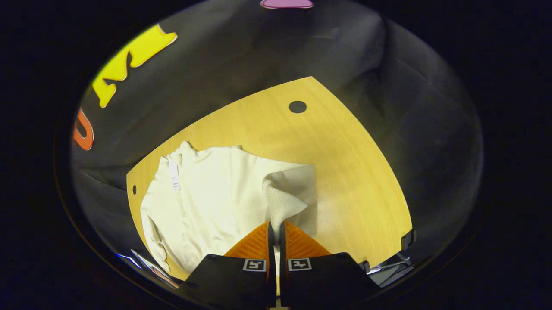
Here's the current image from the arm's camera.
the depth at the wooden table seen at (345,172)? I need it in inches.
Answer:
12.2 inches.
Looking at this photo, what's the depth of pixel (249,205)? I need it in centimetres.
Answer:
32.4 centimetres.
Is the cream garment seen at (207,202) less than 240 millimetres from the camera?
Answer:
No.
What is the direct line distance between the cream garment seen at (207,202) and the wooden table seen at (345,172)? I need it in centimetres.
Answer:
37.6 centimetres.
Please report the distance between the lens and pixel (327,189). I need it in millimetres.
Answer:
305 millimetres.
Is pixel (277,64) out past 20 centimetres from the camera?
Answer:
Yes.
